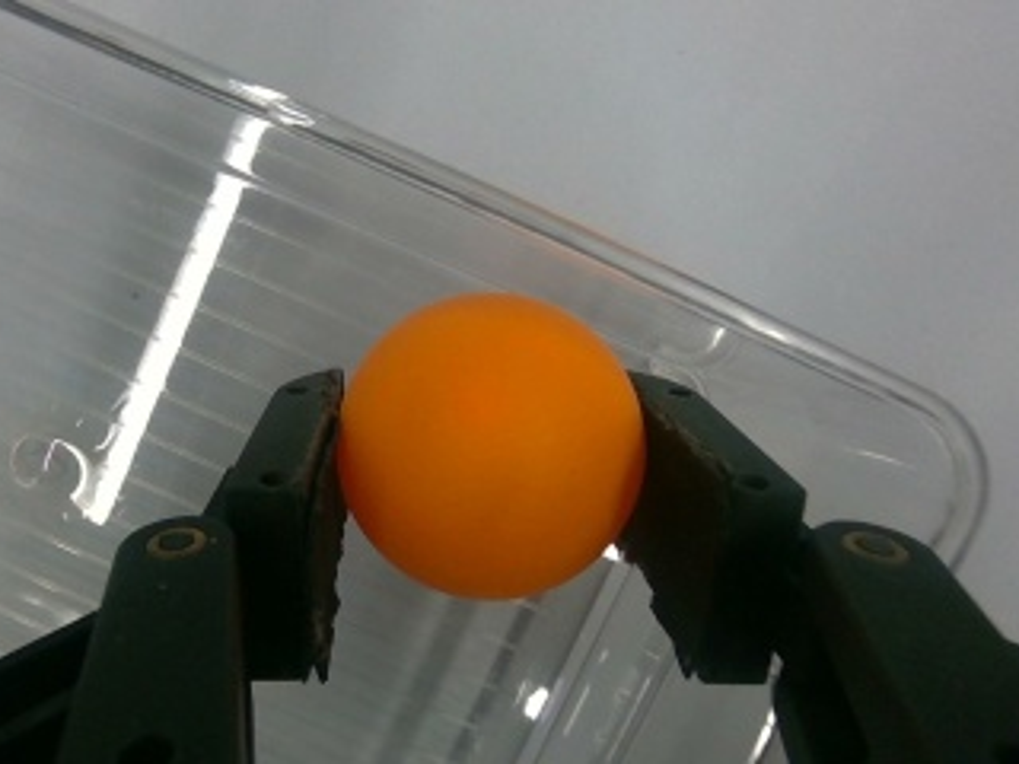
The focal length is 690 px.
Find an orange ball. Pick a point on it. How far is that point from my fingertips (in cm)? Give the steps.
Where the fingertips would meet: at (479, 428), depth ≈ 11.4 cm
Orange ball: at (491, 428), depth ≈ 7.1 cm
Ahead = object depth - fingertip depth = 7.1 - 11.4 = -4.3 cm
Right of the fingertips ≈ -0.2 cm
Down from the fingertips ≈ -0.3 cm
Distance = √(ahead² + right² + down²) = √((-4.3)² + (-0.2)² + (-0.3)²) = 4.3 cm
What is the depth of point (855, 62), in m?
0.142
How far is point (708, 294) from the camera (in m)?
0.148
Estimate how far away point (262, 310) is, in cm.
15.5
